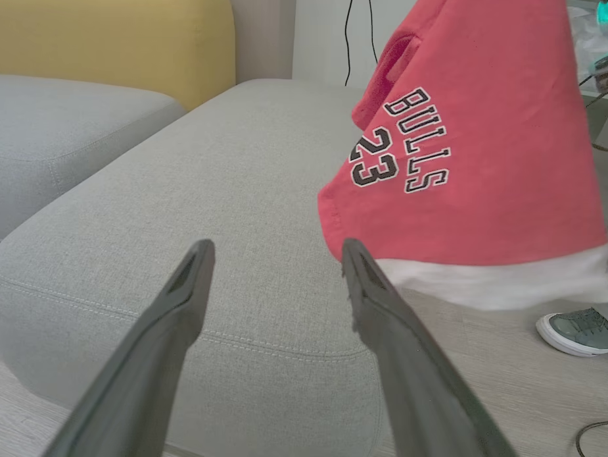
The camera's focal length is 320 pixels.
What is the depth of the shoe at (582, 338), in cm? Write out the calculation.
Real size ≈ 10.0 cm
Edges: (579, 311), (585, 356)
Size in pixels = √((585 - 579)² + (356 - 311)²) = 45 px
Depth = focal length · real size / size in pixels = 320 · 10.0 / 45 = 71.1 cm
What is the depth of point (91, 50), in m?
1.10
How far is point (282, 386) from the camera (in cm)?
32.4
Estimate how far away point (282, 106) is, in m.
0.91
